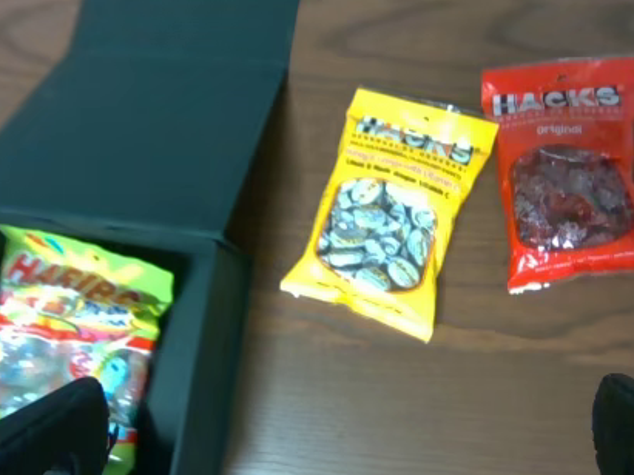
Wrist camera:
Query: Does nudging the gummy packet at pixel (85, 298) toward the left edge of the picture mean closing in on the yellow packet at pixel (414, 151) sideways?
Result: No.
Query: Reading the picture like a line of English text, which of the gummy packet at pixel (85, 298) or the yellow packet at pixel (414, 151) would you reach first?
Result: The gummy packet.
